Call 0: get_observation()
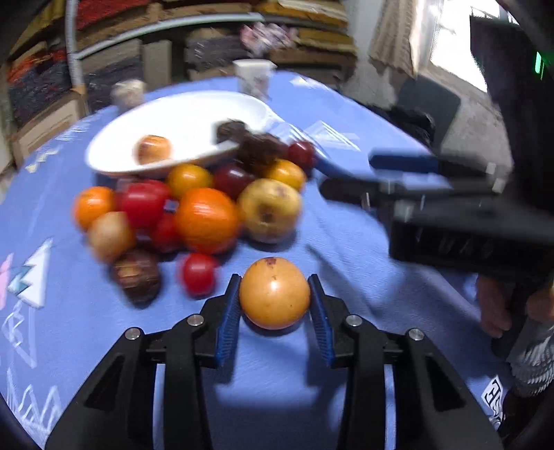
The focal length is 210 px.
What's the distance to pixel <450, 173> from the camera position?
around 10.8 centimeters
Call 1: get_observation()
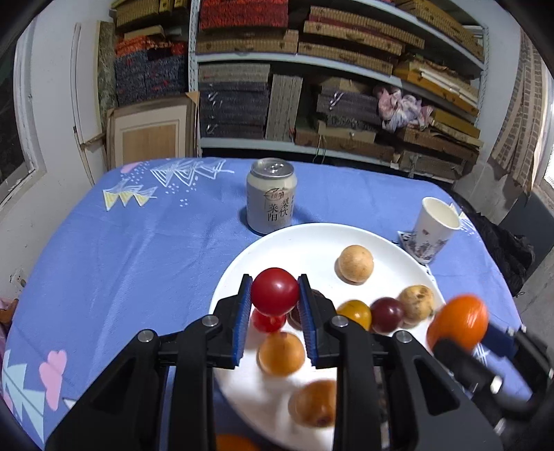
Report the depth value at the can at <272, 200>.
around 25.5 centimeters
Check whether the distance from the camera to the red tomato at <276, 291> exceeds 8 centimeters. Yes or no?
yes
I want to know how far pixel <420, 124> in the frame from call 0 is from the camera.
around 77.8 centimeters
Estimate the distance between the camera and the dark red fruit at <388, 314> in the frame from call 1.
around 16.9 centimeters
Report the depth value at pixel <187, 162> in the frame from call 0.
around 17.0 centimeters
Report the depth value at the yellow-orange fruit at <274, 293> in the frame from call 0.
around 10.1 centimeters
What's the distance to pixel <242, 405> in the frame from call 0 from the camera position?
around 9.0 centimeters
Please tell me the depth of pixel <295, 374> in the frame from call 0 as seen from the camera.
around 10.5 centimeters
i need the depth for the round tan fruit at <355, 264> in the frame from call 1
around 22.1 centimeters
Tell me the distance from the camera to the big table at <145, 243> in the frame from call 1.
around 26.1 centimeters
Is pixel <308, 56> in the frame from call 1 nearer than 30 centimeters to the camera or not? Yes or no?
no
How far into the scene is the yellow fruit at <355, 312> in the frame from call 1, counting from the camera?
around 16.9 centimeters
